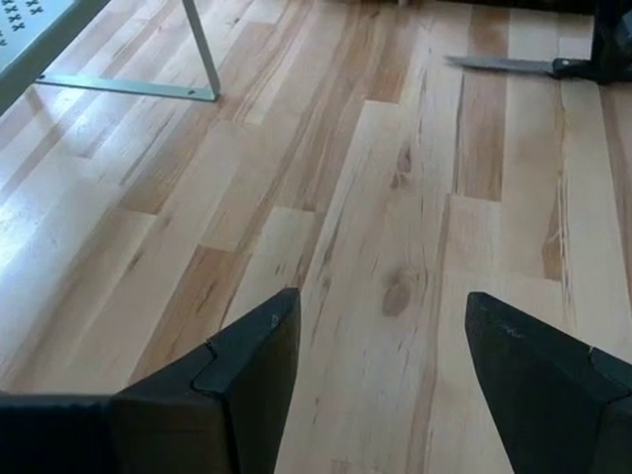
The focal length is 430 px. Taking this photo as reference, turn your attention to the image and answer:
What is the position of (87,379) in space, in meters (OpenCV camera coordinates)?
(-0.145, 0.091, 0.279)

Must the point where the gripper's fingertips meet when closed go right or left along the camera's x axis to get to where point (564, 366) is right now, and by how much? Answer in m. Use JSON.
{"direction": "right", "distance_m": 0.022}

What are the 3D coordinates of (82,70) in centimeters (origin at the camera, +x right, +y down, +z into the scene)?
(-25.2, -18.0, 47.7)

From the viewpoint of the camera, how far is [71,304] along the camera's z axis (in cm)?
31.1

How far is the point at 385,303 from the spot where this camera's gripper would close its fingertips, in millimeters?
188

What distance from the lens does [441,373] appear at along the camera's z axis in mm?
261

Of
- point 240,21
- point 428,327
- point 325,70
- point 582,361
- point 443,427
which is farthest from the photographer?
point 240,21

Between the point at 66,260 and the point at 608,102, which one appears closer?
the point at 66,260

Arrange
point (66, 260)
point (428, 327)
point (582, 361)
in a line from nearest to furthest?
point (582, 361), point (428, 327), point (66, 260)

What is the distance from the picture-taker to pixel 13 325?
30.5 centimetres

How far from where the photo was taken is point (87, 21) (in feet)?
0.827

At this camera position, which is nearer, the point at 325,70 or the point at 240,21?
the point at 325,70

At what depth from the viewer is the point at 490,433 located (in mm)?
239

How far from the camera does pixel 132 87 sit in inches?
17.83

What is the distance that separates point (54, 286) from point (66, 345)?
0.051 meters

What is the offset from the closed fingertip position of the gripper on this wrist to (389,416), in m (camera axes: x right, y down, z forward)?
(0.026, 0.087, 0.141)

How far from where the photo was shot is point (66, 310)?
30.9 centimetres

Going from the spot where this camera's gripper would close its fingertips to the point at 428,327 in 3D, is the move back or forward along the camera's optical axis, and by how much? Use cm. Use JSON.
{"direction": "forward", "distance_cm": 17.0}

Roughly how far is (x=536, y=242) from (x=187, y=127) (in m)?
0.323

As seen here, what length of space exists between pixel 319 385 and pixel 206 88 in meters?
0.322

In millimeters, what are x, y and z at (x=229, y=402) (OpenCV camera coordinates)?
(-12, 23, 61)

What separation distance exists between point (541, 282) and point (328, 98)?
26.1 centimetres

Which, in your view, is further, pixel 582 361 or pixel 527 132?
pixel 527 132

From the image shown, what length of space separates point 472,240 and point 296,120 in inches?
7.83

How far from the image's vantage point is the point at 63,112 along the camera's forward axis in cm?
43.7

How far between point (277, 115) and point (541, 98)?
0.260m

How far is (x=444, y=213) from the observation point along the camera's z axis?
1.087 ft
